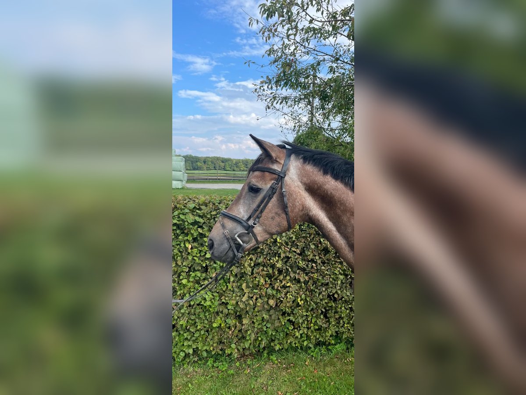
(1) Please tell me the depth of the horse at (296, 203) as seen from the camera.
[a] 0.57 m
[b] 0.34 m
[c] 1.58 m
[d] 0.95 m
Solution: c
